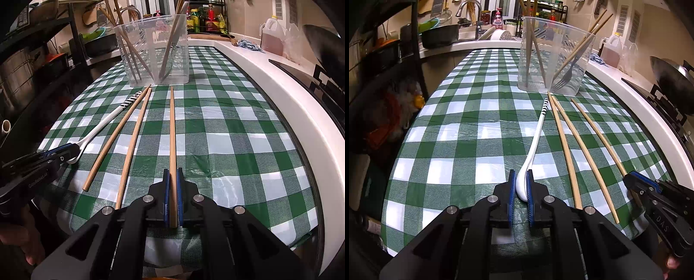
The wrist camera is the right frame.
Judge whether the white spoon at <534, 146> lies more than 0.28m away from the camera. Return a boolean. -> false
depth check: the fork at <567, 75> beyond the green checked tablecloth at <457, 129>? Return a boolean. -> true
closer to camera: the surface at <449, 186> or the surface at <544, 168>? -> the surface at <449, 186>
